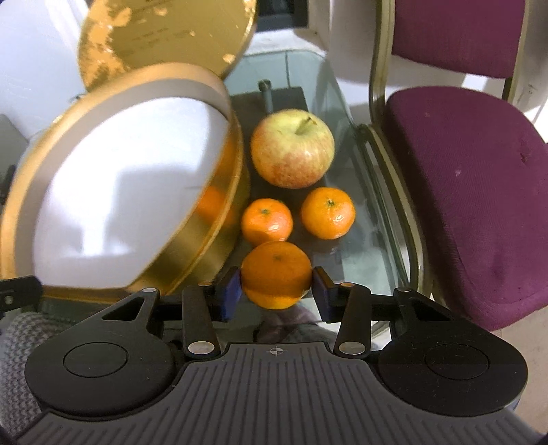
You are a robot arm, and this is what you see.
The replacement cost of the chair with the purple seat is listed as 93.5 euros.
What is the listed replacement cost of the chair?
93.5 euros
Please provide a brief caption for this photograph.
Gripper among fruit and a golden container
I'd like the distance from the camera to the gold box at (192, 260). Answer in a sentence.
That's 186 mm.
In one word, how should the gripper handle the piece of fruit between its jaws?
Gently
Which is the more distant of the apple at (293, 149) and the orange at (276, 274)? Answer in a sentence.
It would be the apple.
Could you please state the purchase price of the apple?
The purchase price of the apple cannot be determined from the photo.
